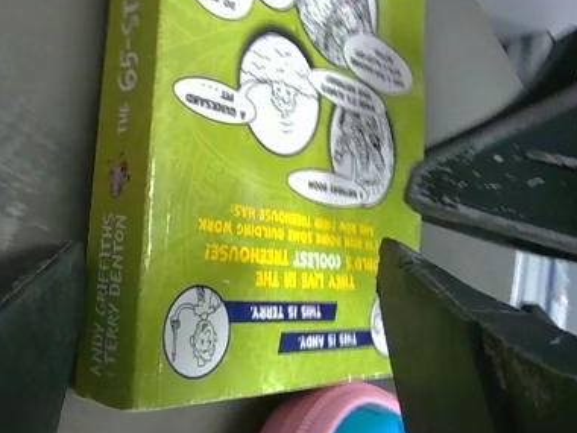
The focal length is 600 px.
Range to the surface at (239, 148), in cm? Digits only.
15.8

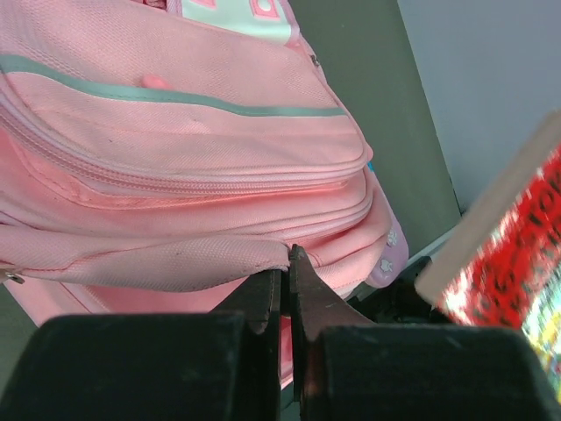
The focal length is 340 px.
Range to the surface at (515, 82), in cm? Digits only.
56.6

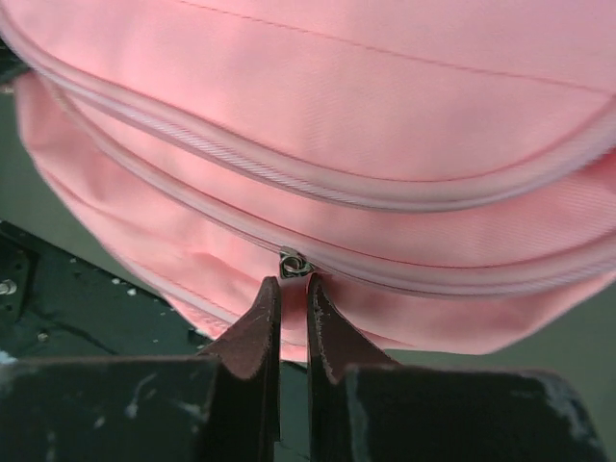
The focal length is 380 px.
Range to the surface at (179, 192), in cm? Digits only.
14.4

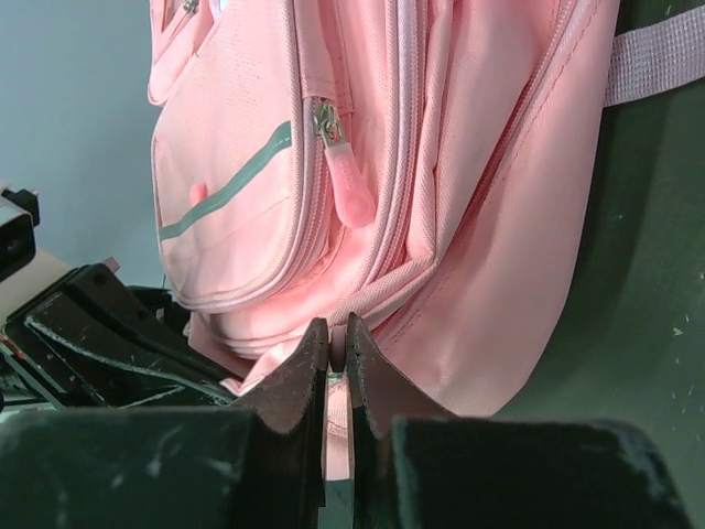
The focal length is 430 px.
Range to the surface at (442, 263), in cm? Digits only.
16.2

